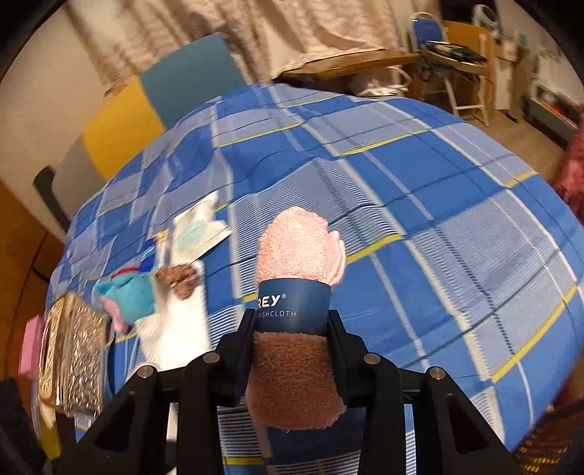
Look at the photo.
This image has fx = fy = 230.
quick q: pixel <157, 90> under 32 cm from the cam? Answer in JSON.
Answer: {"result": false}
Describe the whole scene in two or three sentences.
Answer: A dark gripper reaches over a bed covered in a blue, white and yellow checked fabric. A pink roll with a dark blue band lies between its jaws, with white crumpled material and other small items to the left. Cushions, a curtain and some furniture are visible in the background.
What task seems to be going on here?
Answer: Picking up an item from the bed
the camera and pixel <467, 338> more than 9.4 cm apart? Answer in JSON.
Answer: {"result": true}
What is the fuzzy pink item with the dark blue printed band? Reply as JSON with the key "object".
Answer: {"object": "rolled dishcloth"}
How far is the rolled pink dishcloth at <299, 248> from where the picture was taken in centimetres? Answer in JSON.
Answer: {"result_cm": 11.5}
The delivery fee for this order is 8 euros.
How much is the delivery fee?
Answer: 8 euros
